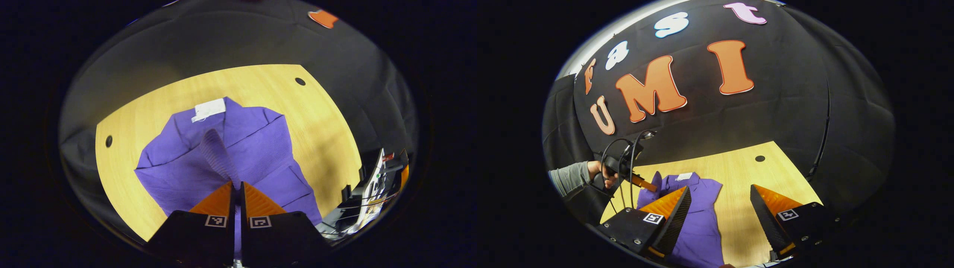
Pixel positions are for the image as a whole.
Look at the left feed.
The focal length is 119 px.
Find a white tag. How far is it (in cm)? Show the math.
Pixel: (210, 108)
Edge pixels: (195, 114), (225, 105)
Apparent size = sqrt((225 - 195)^2 + (114 - 105)^2) = 31 px
Actual size: about 9.5 cm
Distance = focal length * actual size / apparent size = 119 * 9.5 / 31 = 36.5 cm
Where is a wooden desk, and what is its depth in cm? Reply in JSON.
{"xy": [327, 123], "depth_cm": 38.8}
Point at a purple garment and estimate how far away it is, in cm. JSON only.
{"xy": [256, 148], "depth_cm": 31.5}
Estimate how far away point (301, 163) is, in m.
0.325
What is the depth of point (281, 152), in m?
0.312
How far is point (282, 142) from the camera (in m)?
0.326
